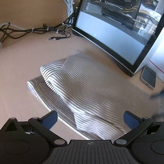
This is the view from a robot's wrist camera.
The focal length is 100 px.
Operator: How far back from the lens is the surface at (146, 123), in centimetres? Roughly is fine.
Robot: Roughly 8 centimetres from the viewpoint.
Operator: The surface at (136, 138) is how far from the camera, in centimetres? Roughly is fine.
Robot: About 6 centimetres from the camera.
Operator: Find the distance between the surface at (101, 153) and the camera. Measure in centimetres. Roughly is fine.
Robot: The camera is 5 centimetres from the surface at (101, 153).
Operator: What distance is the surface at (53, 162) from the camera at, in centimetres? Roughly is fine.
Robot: Estimated at 4 centimetres.
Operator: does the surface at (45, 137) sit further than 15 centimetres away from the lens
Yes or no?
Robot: no
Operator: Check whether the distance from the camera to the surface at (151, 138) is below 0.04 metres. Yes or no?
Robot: no
